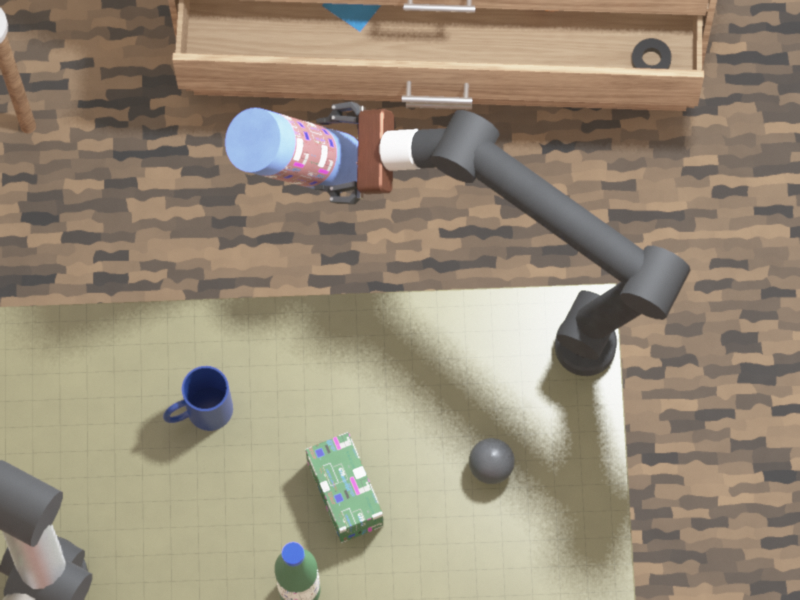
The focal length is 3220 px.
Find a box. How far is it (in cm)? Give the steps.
Pixel: (344, 487)
Opposite edges: (325, 441), (364, 533)
Apparent span = sqrt((364 - 325)^2 + (533 - 441)^2) = 100 px
Physical span ≈ 14.2 cm
Distance = focal length * physical span / apparent span = 3220 * 14.2 / 100 = 457.2 cm
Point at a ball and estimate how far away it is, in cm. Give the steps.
Pixel: (491, 461)
Opposite edges: (469, 461), (514, 461)
Apparent span = 514 - 469 = 45 px
Physical span ≈ 6.5 cm
Distance = focal length * physical span / apparent span = 3220 * 6.5 / 45 = 465.1 cm
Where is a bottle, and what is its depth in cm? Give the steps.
Pixel: (297, 574)
Opposite edges: (275, 575), (317, 569)
Apparent span = sqrt((317 - 275)^2 + (575 - 569)^2) = 42 px
Physical span ≈ 6.0 cm
Distance = focal length * physical span / apparent span = 3220 * 6.0 / 42 = 460.0 cm
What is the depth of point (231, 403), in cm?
467.8
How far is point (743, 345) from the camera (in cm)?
561.3
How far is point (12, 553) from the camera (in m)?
4.282
